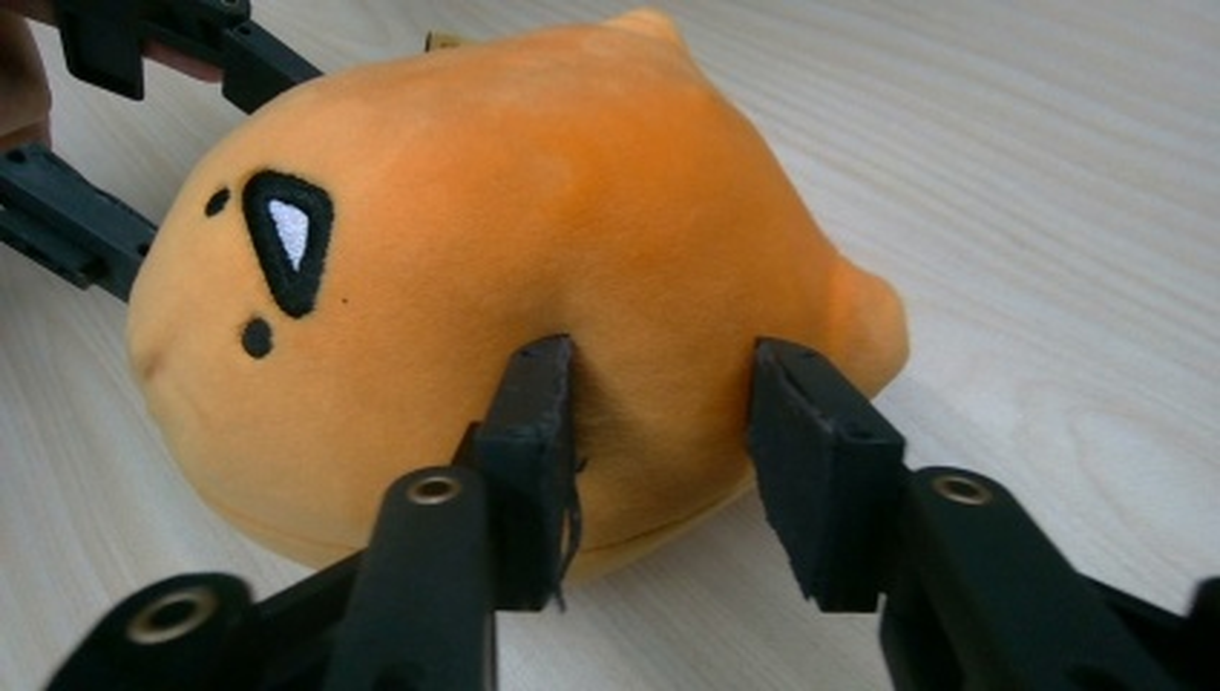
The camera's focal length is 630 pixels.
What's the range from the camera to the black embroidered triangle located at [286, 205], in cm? about 9 centimetres
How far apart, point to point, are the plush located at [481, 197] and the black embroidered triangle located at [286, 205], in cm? about 3 centimetres
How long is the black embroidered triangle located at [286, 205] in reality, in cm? about 2 centimetres
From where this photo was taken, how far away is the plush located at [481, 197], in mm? about 86 millimetres
